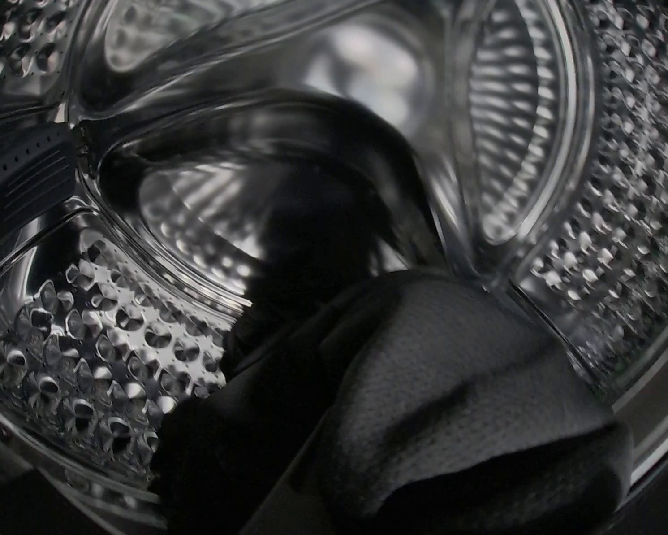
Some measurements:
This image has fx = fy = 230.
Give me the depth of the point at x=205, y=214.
18.9 cm
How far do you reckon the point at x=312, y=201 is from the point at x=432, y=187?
9.5 cm
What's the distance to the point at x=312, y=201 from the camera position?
18.3 cm
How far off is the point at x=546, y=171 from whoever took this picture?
18.4 cm
